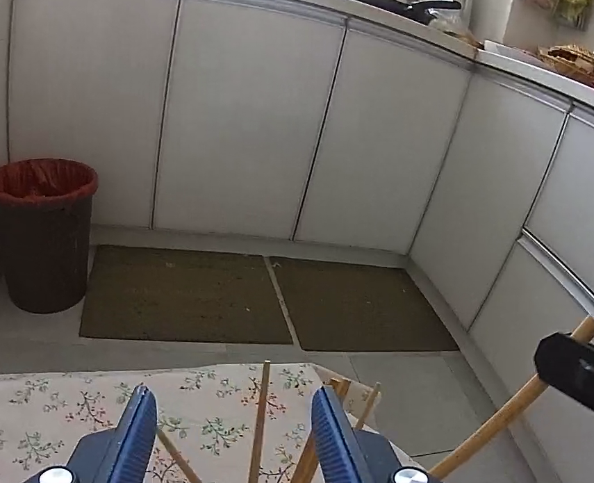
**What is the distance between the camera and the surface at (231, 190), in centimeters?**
112.9cm.

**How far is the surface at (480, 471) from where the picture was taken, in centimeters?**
77.7cm.

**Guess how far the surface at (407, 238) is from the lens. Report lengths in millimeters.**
1361mm.

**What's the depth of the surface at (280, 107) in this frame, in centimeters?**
104.1cm.

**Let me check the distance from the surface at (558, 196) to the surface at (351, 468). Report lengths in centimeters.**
94.7cm.

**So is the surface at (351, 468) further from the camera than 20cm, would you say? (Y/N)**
N.

